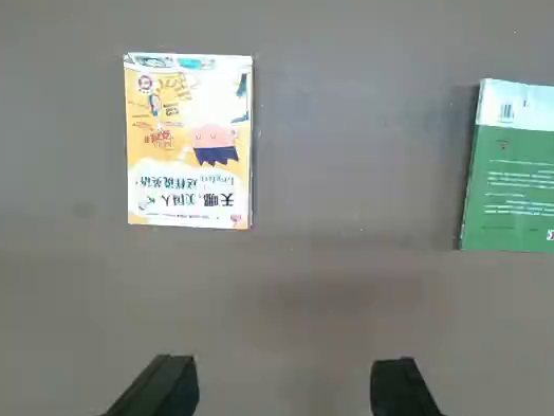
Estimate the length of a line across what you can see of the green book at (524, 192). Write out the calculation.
Actual size: about 23.4 cm
Edge pixels: (517, 250), (539, 86)
Size in the image = sqrt((539 - 517)^2 + (250 - 86)^2) = 165 px
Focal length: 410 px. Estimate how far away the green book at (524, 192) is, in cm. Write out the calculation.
Depth = focal length * actual size / size in the image = 410 * 23.4 / 165 = 58.1 cm
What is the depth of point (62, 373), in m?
0.666
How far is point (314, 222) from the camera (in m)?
0.619
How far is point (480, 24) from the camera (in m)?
0.566
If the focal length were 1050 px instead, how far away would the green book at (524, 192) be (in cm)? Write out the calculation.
Depth = focal length * actual size / size in the image = 1050 * 23.4 / 165 = 148.9 cm
